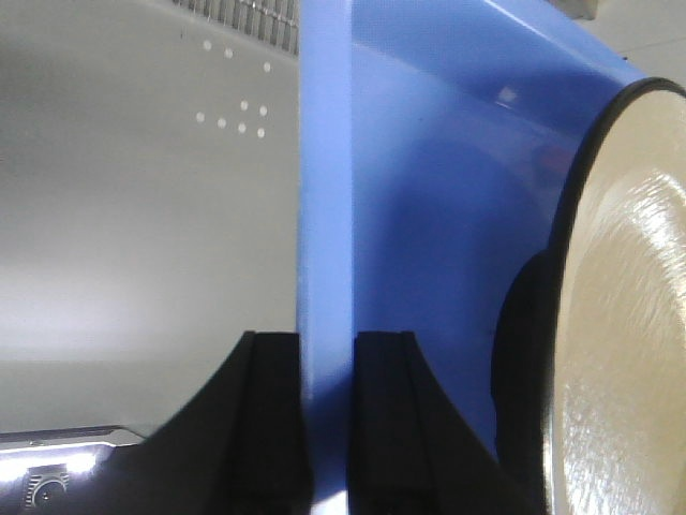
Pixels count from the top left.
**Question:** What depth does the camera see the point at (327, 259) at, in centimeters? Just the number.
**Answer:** 10.8

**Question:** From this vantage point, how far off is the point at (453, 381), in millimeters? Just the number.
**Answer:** 185

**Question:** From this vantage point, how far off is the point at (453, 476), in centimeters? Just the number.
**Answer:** 6.9

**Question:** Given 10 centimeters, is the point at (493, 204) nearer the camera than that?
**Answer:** no

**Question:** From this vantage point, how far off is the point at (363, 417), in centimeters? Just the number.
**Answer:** 8.2

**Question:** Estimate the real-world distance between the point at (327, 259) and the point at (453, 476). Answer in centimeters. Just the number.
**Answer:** 5.0

